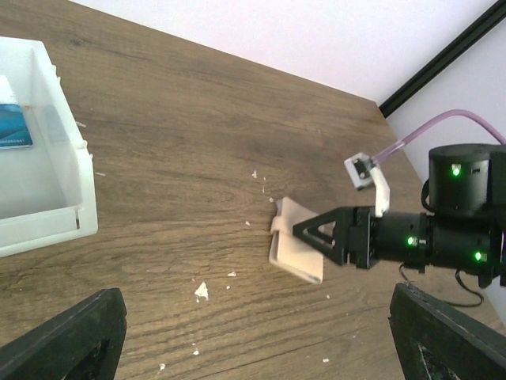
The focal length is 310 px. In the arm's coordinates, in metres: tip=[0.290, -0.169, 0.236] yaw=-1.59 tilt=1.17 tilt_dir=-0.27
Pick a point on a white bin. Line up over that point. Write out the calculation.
White bin: pixel (28, 221)
Spot straight below the gripper: below the picture
Error right in the picture ≈ -0.099 m
Error up in the picture ≈ 0.095 m
Picture right, in the arm's axes = (cos(yaw), sin(yaw)) = (cos(-1.59), sin(-1.59)) = (-0.019, -1.000)
Picture up, in the arm's axes = (-sin(yaw), cos(yaw)) = (1.000, -0.019)
Move = error right · picture right + error up · picture up = -0.099 · (-0.019, -1.000) + 0.095 · (1.000, -0.019) = (0.097, 0.097) m
Goal = tip + move = (0.290, -0.169) + (0.097, 0.097) = (0.387, -0.072) m
Length of the move = √(0.097² + 0.097²) = 0.137 m
Lined up before the move (within 0.02 m)? 0.137 ≥ 0.02, so no
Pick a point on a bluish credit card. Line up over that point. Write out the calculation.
Bluish credit card: pixel (14, 134)
Spot straight below the gripper: below the picture
Error right in the picture ≈ -0.152 m
Error up in the picture ≈ 0.198 m
Picture right, in the arm's axes = (cos(yaw), sin(yaw)) = (cos(-1.59), sin(-1.59)) = (-0.019, -1.000)
Picture up, in the arm's axes = (-sin(yaw), cos(yaw)) = (1.000, -0.019)
Move = error right · picture right + error up · picture up = -0.152 · (-0.019, -1.000) + 0.198 · (1.000, -0.019) = (0.201, 0.148) m
Goal = tip + move = (0.290, -0.169) + (0.201, 0.148) = (0.491, -0.021) m
Length of the move = √(0.201² + 0.148²) = 0.250 m
Lined up before the move (within 0.02 m)? 0.250 ≥ 0.02, so no
